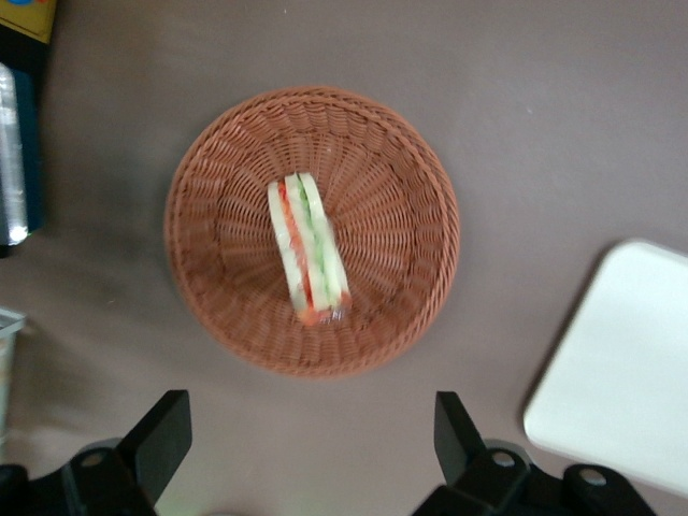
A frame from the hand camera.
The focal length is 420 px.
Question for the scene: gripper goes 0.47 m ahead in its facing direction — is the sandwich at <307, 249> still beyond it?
No
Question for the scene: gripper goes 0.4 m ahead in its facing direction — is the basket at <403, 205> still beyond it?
No
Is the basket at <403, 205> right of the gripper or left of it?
Right
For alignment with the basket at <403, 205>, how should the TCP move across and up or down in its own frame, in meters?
Right 0.075 m / up 0.066 m
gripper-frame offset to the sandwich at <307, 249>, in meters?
Left 0.022 m / up 0.028 m / forward 0.223 m
